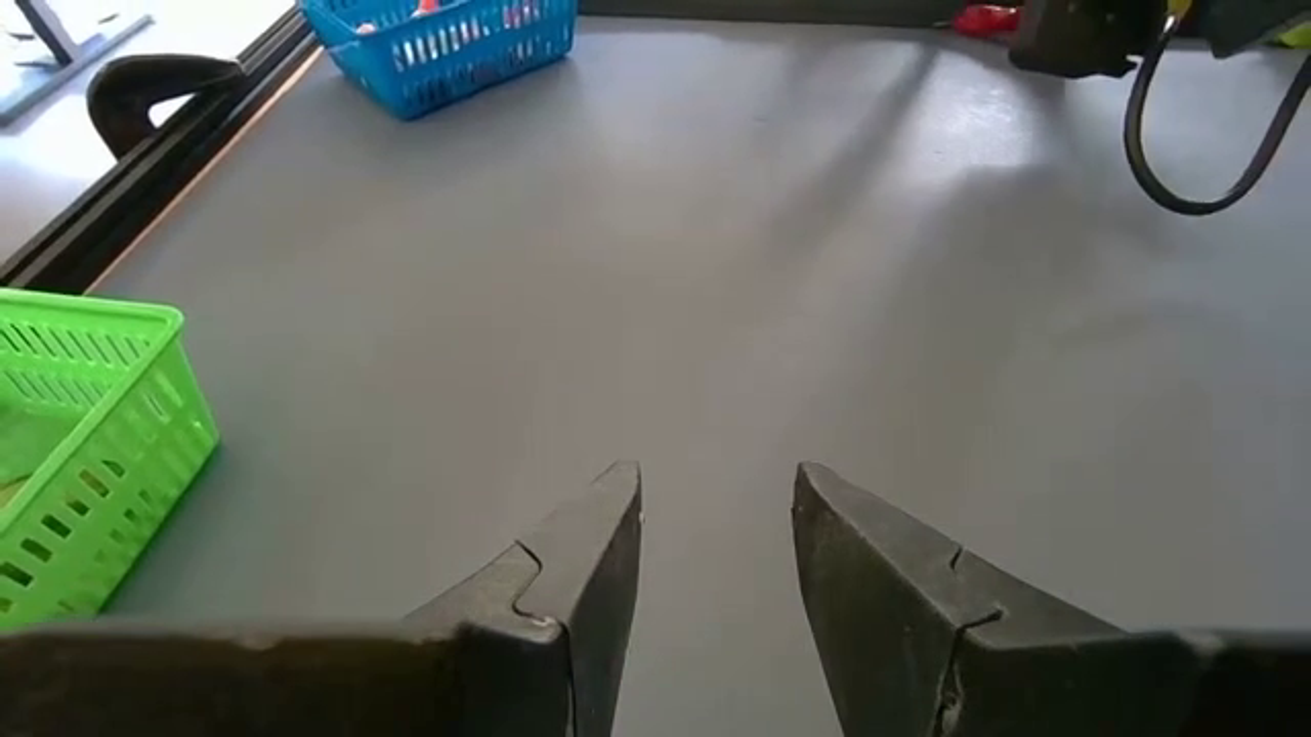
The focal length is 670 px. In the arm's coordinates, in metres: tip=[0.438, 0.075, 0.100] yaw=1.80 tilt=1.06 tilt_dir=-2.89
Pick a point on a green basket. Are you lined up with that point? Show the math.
Green basket: pixel (107, 422)
Spot straight below the gripper: (711, 685)
Gap right in the image: about -0.172 m
Gap up in the image: about 0.056 m
Image right, in the arm's axes = (cos(yaw), sin(yaw)) = (cos(1.80), sin(1.80)) = (-0.227, 0.974)
Image up, in the arm's axes = (-sin(yaw), cos(yaw)) = (-0.974, -0.227)
Move = gap right * image right + gap up * image up = -0.172 * (-0.227, 0.974) + 0.056 * (-0.974, -0.227) = (-0.016, -0.180) m
Target = tip + move = (0.438, 0.075) + (-0.016, -0.180) = (0.422, -0.105) m
Distance to move = sqrt((-0.016)^2 + (-0.180)^2) = 0.181 m
Lined up (within 0.02 m)? 0.181 >= 0.02, so no
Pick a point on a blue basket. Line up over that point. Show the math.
Blue basket: pixel (431, 58)
Spot straight below the gripper: (711, 685)
Gap right in the image: about -0.144 m
Gap up in the image: about 0.321 m
Image right, in the arm's axes = (cos(yaw), sin(yaw)) = (cos(1.80), sin(1.80)) = (-0.227, 0.974)
Image up, in the arm's axes = (-sin(yaw), cos(yaw)) = (-0.974, -0.227)
Move = gap right * image right + gap up * image up = -0.144 * (-0.227, 0.974) + 0.321 * (-0.974, -0.227) = (-0.280, -0.213) m
Target = tip + move = (0.438, 0.075) + (-0.280, -0.213) = (0.158, -0.138) m
Distance to move = sqrt((-0.280)^2 + (-0.213)^2) = 0.352 m
Lined up before moving (within 0.02 m)? 0.352 >= 0.02, so no
